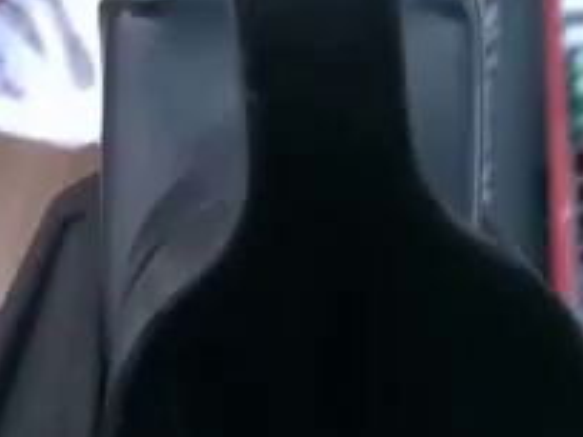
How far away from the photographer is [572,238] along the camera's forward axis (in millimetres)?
2415

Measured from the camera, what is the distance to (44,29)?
0.609 m

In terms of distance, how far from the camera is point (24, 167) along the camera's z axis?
60.8 centimetres

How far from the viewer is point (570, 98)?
8.496ft
